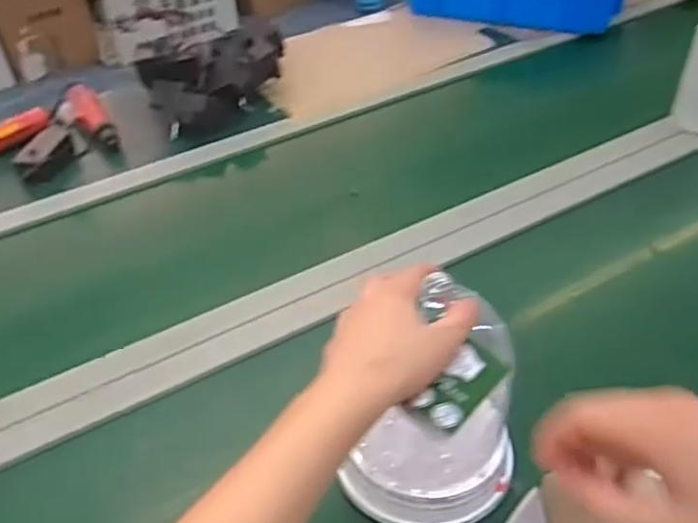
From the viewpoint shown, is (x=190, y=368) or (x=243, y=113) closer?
(x=190, y=368)

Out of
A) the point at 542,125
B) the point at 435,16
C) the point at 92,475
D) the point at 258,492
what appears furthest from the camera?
the point at 435,16

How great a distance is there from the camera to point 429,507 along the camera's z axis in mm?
511

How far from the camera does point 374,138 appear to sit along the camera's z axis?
3.892 ft

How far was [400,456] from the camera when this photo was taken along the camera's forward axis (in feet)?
1.714

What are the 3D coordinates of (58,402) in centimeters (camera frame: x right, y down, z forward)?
(-29.2, 14.1, 62.0)

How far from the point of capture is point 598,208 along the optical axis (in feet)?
3.869

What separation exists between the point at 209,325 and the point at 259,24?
2.175 ft

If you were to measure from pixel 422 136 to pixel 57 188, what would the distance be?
0.614 m

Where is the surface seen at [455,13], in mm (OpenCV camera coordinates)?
(198, -465, 1298)

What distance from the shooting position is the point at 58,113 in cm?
107.6

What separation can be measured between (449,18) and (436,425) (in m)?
1.076

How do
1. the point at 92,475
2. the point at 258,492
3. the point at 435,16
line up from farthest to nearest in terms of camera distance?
the point at 435,16 → the point at 92,475 → the point at 258,492

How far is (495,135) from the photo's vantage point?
1.146 metres

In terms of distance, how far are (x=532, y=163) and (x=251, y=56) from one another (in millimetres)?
503

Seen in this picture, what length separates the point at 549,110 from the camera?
1.117 m

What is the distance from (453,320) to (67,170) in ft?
2.560

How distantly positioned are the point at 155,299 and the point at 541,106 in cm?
73.0

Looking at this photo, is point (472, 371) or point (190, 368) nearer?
point (472, 371)

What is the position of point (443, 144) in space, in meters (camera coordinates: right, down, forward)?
(0.163, -0.201, 1.170)

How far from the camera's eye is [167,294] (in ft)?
3.699

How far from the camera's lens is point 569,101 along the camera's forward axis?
3.673 feet

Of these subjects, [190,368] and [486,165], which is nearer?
[190,368]
